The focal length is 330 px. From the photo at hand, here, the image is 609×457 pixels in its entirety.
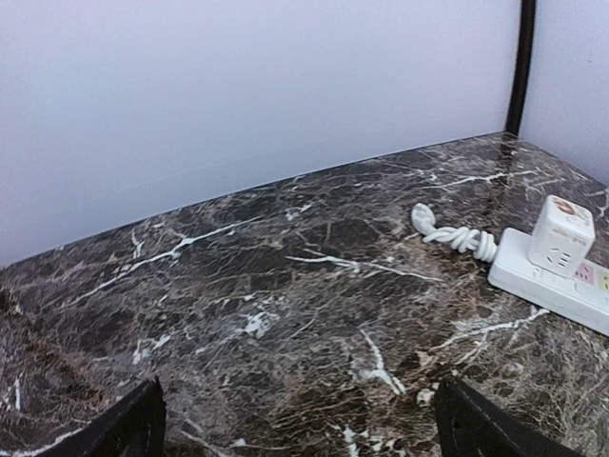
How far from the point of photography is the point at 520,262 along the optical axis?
0.28 meters

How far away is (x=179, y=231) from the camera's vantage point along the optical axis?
416 mm

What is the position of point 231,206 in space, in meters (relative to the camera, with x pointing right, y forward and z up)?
(-0.091, 0.454, 0.033)

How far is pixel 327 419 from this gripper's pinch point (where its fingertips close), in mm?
149

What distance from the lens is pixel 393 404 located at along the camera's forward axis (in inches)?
8.53

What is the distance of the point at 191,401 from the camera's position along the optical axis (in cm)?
22.8

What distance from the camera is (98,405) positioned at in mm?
219

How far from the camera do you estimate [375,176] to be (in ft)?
1.63

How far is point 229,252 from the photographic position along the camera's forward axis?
1.224ft

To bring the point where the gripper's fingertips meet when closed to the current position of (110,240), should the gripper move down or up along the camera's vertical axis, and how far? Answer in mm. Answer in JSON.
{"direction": "up", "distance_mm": 38}

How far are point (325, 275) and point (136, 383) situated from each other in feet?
0.70

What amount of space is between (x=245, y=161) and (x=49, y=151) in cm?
30.3

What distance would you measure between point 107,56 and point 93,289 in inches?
11.66

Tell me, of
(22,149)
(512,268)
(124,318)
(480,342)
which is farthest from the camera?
(22,149)

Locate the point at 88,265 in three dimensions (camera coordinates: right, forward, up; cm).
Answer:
(-27.5, 37.1, -4.7)

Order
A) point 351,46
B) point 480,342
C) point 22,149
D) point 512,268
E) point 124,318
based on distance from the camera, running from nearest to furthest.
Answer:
point 480,342 → point 512,268 → point 124,318 → point 22,149 → point 351,46

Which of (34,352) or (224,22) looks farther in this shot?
(224,22)

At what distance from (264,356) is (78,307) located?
0.750ft

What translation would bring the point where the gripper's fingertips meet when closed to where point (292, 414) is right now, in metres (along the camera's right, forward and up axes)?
(-0.005, 0.125, -0.084)

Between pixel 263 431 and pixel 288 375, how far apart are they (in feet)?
0.17

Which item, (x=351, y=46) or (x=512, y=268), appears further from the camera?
(x=351, y=46)

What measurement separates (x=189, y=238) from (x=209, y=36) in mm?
272

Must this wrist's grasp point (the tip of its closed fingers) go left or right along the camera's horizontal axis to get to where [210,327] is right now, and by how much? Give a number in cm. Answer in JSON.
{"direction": "left", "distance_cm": 8.3}

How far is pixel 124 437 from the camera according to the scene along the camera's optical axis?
6.4 centimetres

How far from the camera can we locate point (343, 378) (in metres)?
0.24

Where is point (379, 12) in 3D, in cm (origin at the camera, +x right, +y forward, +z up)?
(13.4, 43.9, 35.1)

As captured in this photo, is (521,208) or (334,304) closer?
(334,304)
